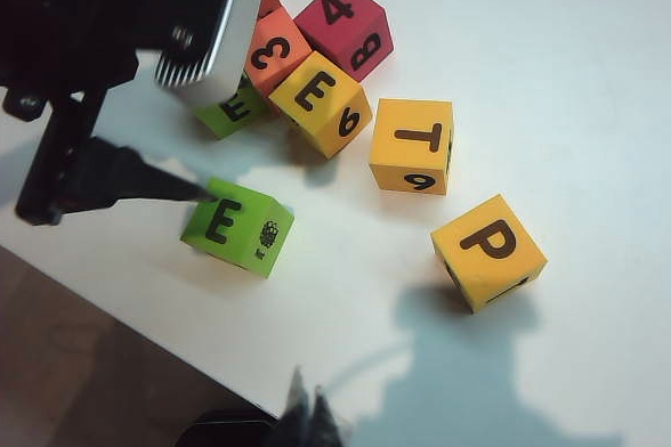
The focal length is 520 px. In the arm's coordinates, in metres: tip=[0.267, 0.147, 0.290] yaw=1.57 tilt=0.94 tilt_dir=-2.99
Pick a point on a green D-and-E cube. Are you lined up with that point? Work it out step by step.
Green D-and-E cube: pixel (243, 227)
Spot straight below the gripper: (427, 411)
Error right in the picture ≈ -0.115 m
Error up in the picture ≈ 0.112 m
Picture right, in the arm's axes = (cos(yaw), sin(yaw)) = (cos(1.57), sin(1.57)) = (0.001, 1.000)
Picture up, in the arm's axes = (-sin(yaw), cos(yaw)) = (-1.000, 0.001)
Move = error right × picture right + error up × picture up = -0.115 × (0.001, 1.000) + 0.112 × (-1.000, 0.001) = (-0.112, -0.115) m
Goal = tip + move = (0.267, 0.147) + (-0.112, -0.115) = (0.155, 0.032) m
Length of the move = √((-0.112)² + (-0.115)²) = 0.161 m
Lined up (within 0.02 m)? 0.161 ≥ 0.02, so no
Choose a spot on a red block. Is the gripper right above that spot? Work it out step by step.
Red block: pixel (345, 25)
Spot straight below the gripper: (427, 411)
Error right in the picture ≈ -0.049 m
Error up in the picture ≈ 0.264 m
Picture right, in the arm's axes = (cos(yaw), sin(yaw)) = (cos(1.57), sin(1.57)) = (0.001, 1.000)
Picture up, in the arm's axes = (-sin(yaw), cos(yaw)) = (-1.000, 0.001)
Move = error right × picture right + error up × picture up = -0.049 × (0.001, 1.000) + 0.264 × (-1.000, 0.001) = (-0.264, -0.049) m
Goal = tip + move = (0.267, 0.147) + (-0.264, -0.049) = (0.003, 0.098) m
Length of the move = √((-0.264)² + (-0.049)²) = 0.269 m
Lined up (within 0.02 m)? 0.269 ≥ 0.02, so no
